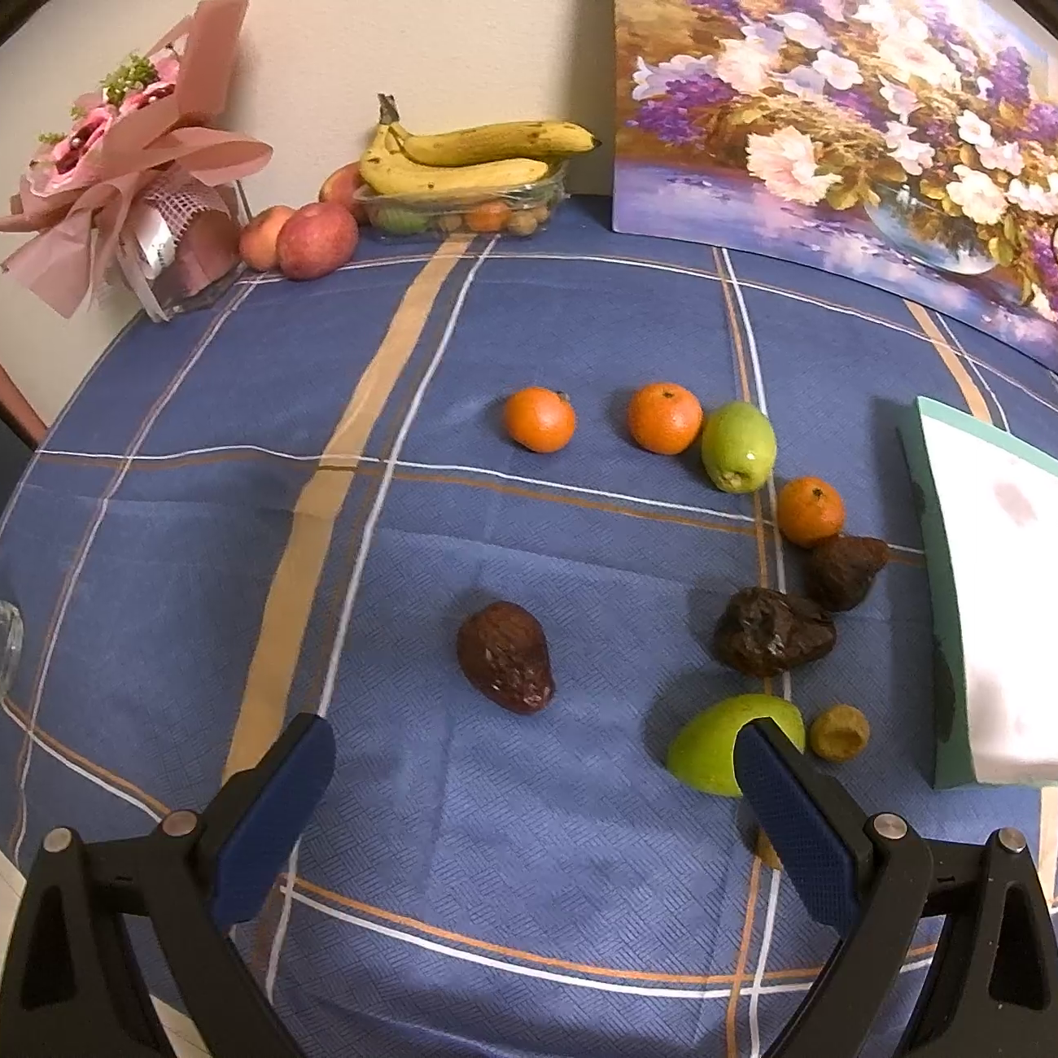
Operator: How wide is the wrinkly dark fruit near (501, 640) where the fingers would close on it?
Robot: 3.3 centimeters
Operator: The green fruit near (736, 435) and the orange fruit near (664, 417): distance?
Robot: 3.6 centimeters
